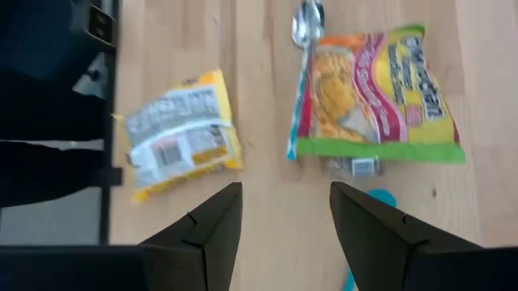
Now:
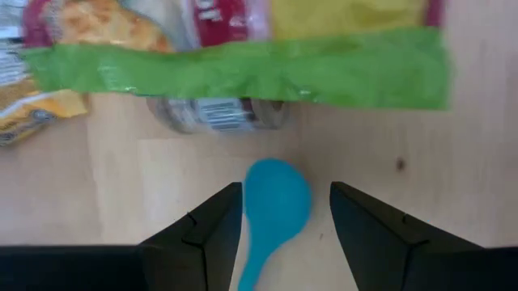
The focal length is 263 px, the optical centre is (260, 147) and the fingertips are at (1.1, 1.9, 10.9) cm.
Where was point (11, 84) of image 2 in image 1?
[213, 149]
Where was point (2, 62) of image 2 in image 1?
[207, 137]
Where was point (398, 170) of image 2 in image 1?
[433, 196]
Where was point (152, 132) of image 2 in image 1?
[292, 179]
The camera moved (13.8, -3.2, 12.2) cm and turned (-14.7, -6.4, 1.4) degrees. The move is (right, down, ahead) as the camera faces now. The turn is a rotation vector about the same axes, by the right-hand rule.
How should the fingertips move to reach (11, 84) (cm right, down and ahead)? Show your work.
Match in image 1: (213, 149)
Lens distortion: small
Corrected for the turn = (213, 149) rotated by (14.7, 6.4, -1.4) degrees = (241, 81)
Shift in x = 241 - 11 = 230 px
Pixels from centre = 241 - 260 = -19 px
Depth = (focal length × move right - pixels from centre × move ahead) / shift = (263 × 13.8 - (-19) × 12.2) / 230 = (3629.4 - (-231.8)) / 230 = 3861.2 / 230 = 16.8 cm
Right of the camera ≈ -16.1 cm
Down from the camera ≈ -4.1 cm
Offset = (right, down, depth) - fingertips = (-16.1, -4.1, 16.8) - (1.1, 1.9, 10.9) = (-17.2, -6.0, 5.9) cm
Would the fingertips close on that exact spot? no
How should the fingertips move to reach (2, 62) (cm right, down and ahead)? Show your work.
Match in image 1: (207, 137)
Lens distortion: small
Corrected for the turn = (207, 137) rotated by (14.7, 6.4, -1.4) degrees = (234, 69)
Shift in x = 234 - 2 = 232 px
Pixels from centre = 234 - 260 = -26 px
Depth = (focal length × move right - pixels from centre × move ahead) / shift = (263 × 13.8 - (-26) × 12.2) / 232 = (3629.4 - (-317.2)) / 232 = 3946.6 / 232 = 17.0 cm
Right of the camera ≈ -16.9 cm
Down from the camera ≈ -5.6 cm
Offset = (right, down, depth) - fingertips = (-16.9, -5.6, 17.0) - (1.1, 1.9, 10.9) = (-18.0, -7.5, 6.1) cm
Would the fingertips close on that exact spot? no
